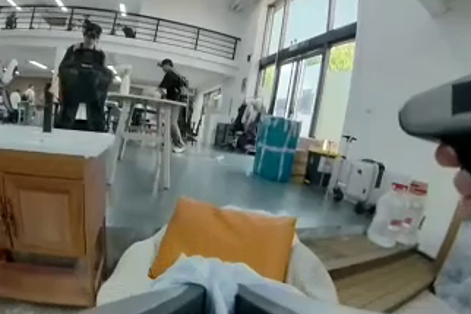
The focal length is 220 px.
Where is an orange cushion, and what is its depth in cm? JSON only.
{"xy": [236, 235], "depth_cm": 84.4}
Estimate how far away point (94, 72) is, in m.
1.811
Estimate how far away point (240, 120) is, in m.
5.912
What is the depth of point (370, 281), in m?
1.258
